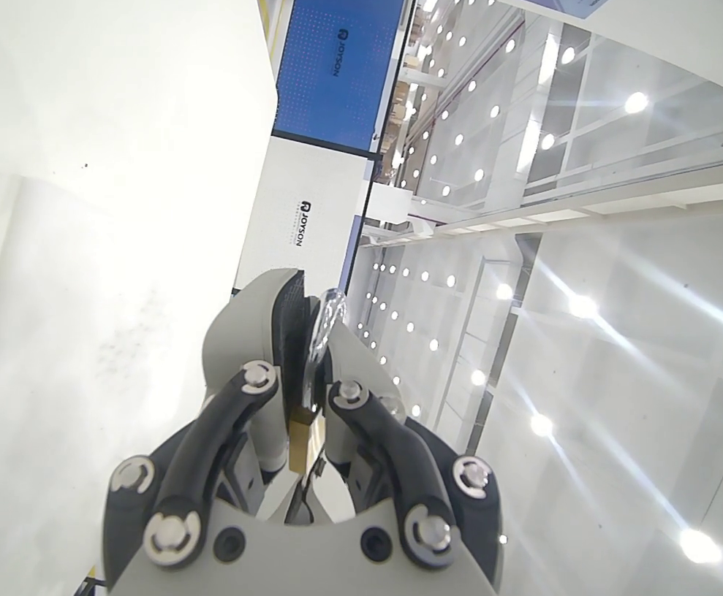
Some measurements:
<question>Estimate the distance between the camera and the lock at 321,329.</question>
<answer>about 0.11 m</answer>
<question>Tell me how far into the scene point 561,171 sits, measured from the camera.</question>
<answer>about 4.40 m</answer>
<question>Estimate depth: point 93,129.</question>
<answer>about 0.16 m</answer>
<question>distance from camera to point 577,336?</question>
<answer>about 4.19 m</answer>
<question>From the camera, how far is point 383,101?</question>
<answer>about 2.90 m</answer>
